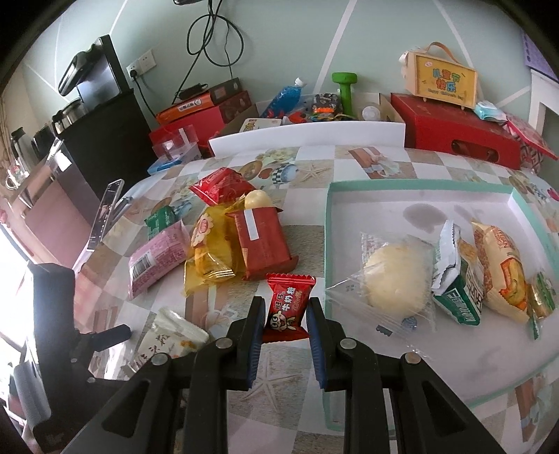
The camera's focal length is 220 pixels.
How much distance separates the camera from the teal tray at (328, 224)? 20.2 cm
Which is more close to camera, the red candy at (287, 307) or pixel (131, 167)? the red candy at (287, 307)
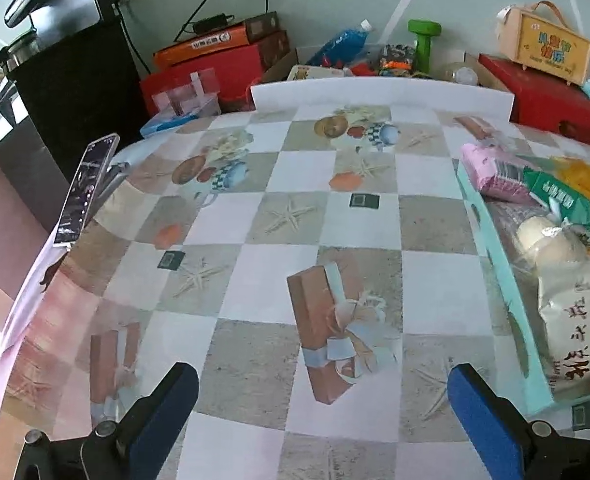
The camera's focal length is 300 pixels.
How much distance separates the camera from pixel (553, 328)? 11.5 cm
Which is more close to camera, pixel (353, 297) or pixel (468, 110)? pixel (353, 297)
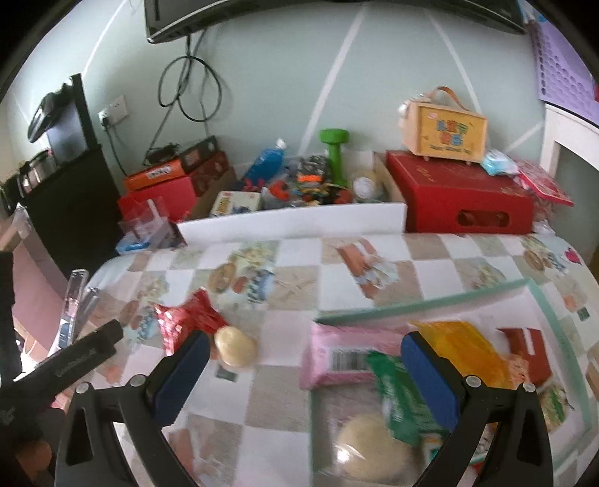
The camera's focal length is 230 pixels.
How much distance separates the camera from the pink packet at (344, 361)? 16.3 cm
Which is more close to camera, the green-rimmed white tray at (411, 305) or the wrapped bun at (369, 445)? the wrapped bun
